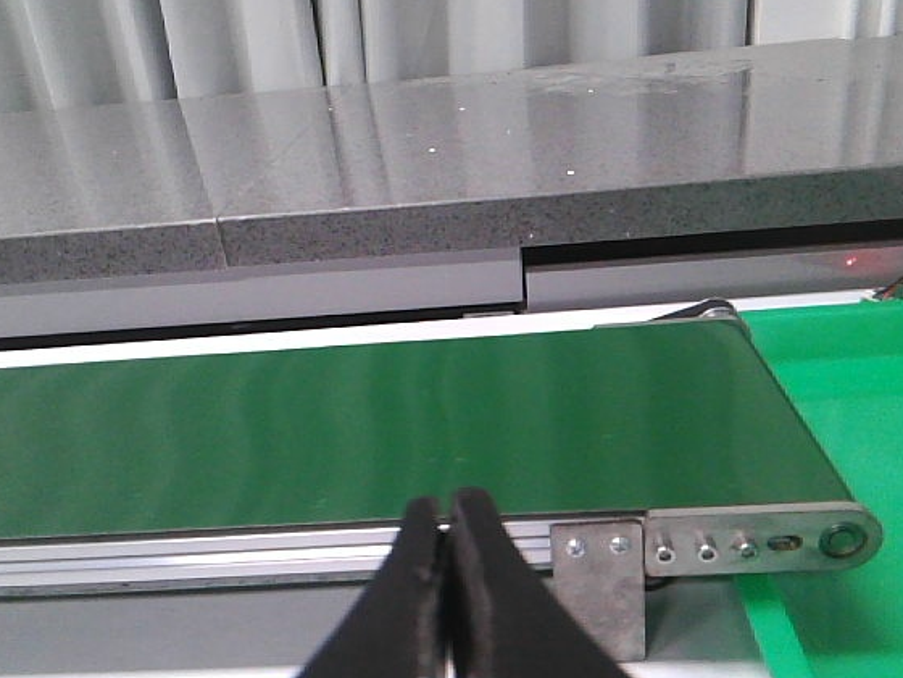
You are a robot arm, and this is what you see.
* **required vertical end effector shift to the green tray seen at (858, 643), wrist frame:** 5.9 inches down.
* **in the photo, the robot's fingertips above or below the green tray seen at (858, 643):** Above.
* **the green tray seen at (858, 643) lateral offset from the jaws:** 6.3 inches right.
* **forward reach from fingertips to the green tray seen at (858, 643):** 6.1 inches.
